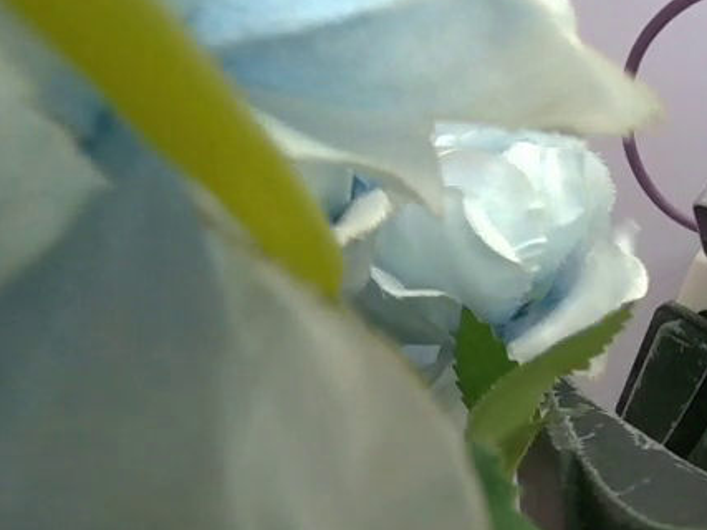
<question>Find which of the point at (656, 295) and the point at (116, 318) lies farther from the camera. Format: JSON</question>
<answer>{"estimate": "point at (656, 295)"}</answer>
<question>So how far away from us is the point at (628, 17) in this picture? [cm] Format: JSON</question>
<answer>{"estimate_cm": 60.5}</answer>
<question>How far apart, point to point, are the point at (704, 343) and the point at (605, 55)? [cm] Format: JSON</question>
<answer>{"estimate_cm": 47.7}</answer>
